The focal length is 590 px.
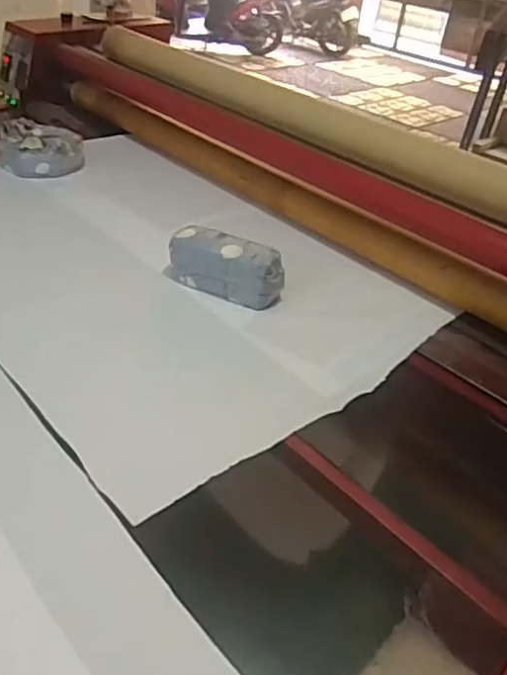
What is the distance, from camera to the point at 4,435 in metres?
0.885

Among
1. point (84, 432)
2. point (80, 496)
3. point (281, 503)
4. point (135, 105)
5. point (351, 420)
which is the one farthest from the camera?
point (135, 105)

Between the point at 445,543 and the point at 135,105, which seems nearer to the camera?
the point at 445,543

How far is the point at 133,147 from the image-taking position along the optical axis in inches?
71.37

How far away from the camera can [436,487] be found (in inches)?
55.84

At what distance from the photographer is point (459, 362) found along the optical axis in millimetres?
1176

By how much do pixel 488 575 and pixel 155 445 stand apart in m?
0.825

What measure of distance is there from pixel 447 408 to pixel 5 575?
3.310 feet

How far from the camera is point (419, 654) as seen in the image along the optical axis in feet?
3.837

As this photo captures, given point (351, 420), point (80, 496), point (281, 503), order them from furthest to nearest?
point (281, 503) > point (351, 420) > point (80, 496)

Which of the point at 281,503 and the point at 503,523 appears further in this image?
the point at 281,503

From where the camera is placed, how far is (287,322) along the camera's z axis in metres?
1.196

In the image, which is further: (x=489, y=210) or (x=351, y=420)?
(x=351, y=420)

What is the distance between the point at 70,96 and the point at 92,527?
184.1 cm

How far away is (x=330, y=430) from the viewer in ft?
4.828

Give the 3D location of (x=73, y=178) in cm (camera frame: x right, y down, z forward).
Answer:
(-52.3, -46.3, 166.4)

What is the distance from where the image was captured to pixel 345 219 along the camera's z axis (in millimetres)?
1527

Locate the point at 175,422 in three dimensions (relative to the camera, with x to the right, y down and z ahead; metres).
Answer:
(-0.145, 0.156, 1.094)

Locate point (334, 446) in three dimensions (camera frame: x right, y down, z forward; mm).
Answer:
(195, 262, 1467)

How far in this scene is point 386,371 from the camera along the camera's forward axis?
3.644ft

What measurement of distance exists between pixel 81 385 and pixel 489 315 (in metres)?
0.837

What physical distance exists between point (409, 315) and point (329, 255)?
24.6 cm

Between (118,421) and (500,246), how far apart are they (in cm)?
88.1
